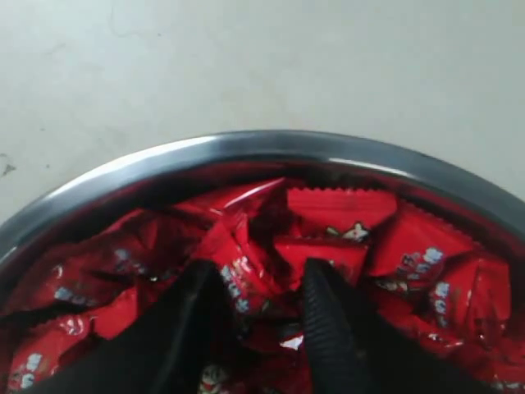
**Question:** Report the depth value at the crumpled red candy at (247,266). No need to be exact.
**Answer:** The depth of the crumpled red candy at (247,266) is 11 centimetres.

